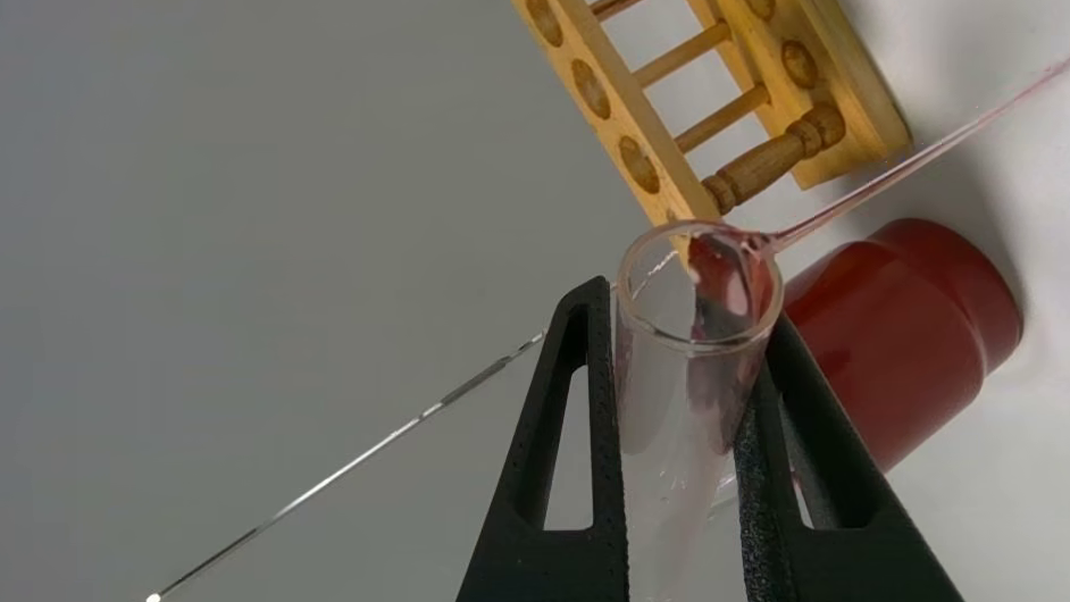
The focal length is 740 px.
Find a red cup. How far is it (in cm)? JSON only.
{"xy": [900, 308], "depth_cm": 25.3}
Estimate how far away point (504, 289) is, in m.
0.44
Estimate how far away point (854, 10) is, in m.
0.25
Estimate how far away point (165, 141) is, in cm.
39.9
